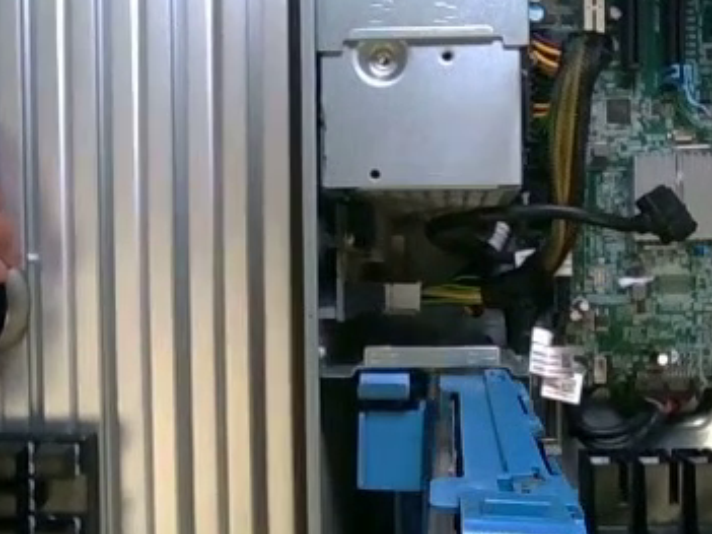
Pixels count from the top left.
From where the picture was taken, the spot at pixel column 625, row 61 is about 38.0 cm away.
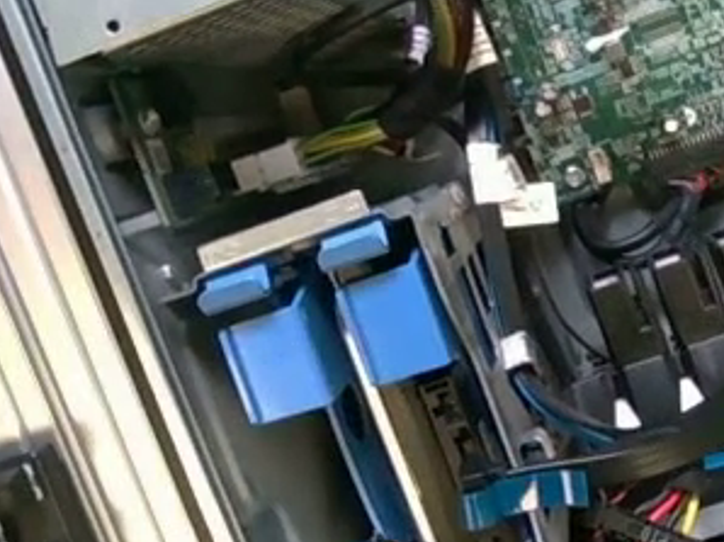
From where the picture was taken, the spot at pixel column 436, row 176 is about 34.8 cm away.
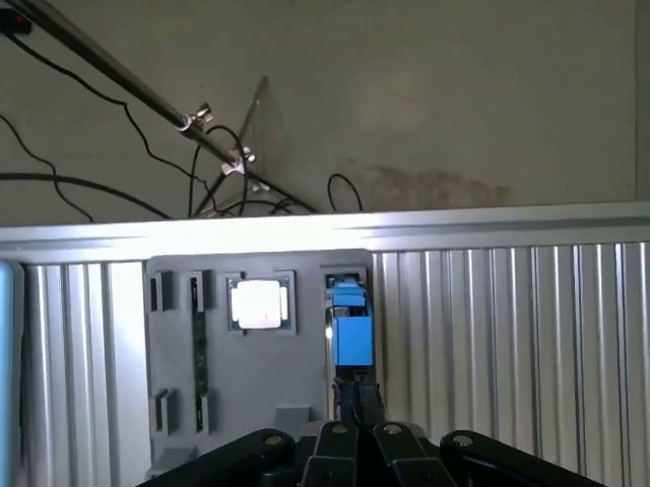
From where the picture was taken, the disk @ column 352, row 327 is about 21.2 cm away.
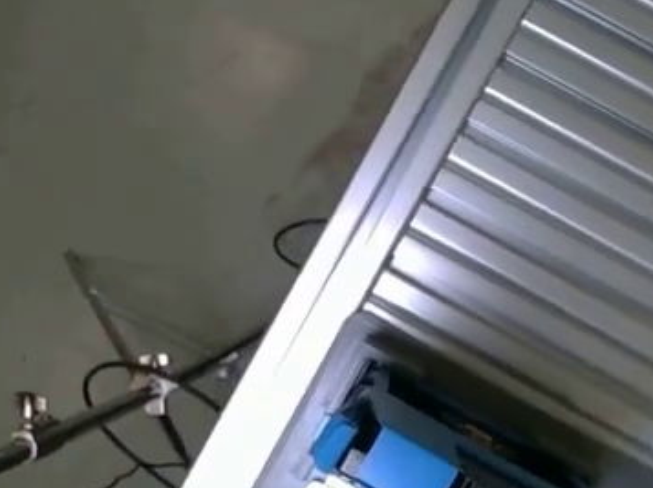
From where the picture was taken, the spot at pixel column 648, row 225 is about 35.9 cm away.
